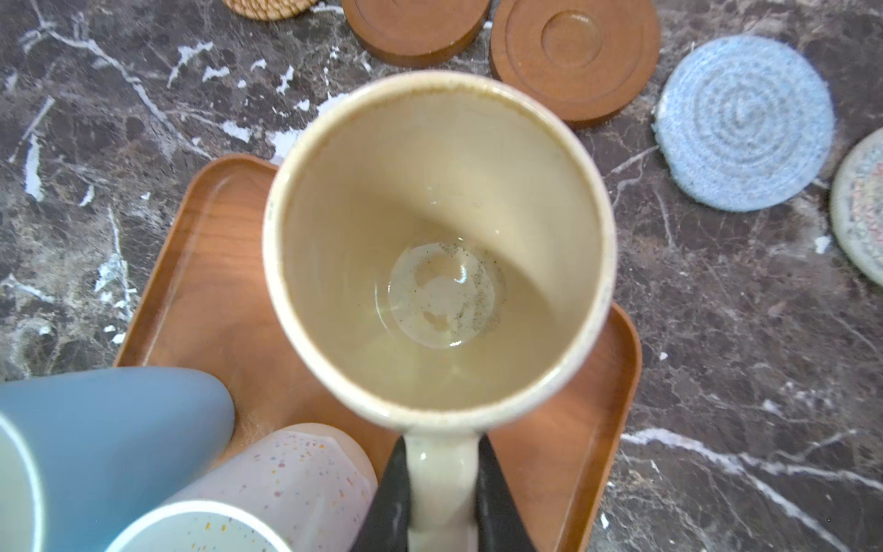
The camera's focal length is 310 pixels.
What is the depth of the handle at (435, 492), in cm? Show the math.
Physical span ≈ 1.4 cm
Edges: (411, 492), (475, 492)
Span in pixels = 475 - 411 = 64 px
Depth = focal length × physical span / span in pixels = 310 × 1.4 / 64 = 6.8 cm
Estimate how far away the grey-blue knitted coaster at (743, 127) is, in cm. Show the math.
Physical span ≈ 10.7 cm
Edges: (711, 41), (779, 202)
Span in pixels = √((779 - 711)² + (202 - 41)²) = 175 px
Depth = focal length × physical span / span in pixels = 310 × 10.7 / 175 = 19.0 cm
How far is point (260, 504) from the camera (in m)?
0.112
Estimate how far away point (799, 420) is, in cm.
18.6
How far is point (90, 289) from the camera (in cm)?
22.4
